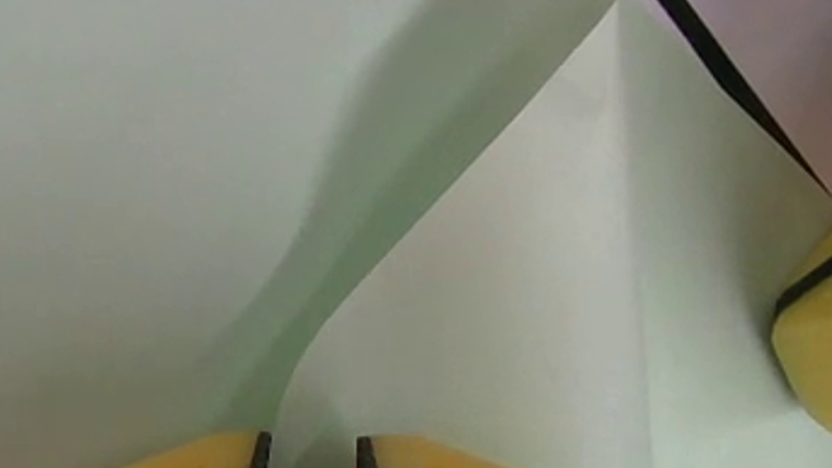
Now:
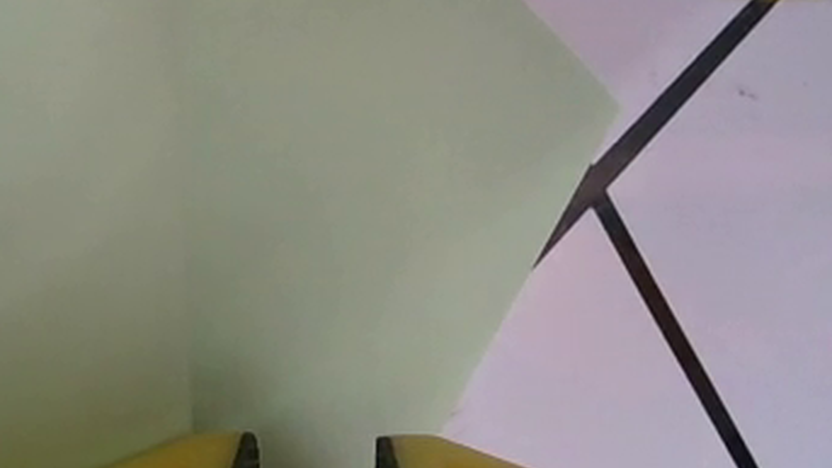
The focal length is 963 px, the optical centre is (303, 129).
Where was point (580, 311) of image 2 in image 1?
out of view
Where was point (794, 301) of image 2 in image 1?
out of view
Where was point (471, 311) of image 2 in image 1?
out of view
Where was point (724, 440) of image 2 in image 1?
out of view
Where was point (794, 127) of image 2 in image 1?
out of view
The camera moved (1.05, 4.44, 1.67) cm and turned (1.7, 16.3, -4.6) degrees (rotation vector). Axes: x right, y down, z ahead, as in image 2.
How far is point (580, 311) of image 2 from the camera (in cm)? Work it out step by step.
In image 1: out of view, so can't triangulate
Estimated depth ≈ 13.0 cm
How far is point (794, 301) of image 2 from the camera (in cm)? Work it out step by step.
In image 1: out of view, so can't triangulate
Estimated depth ≈ 15.6 cm
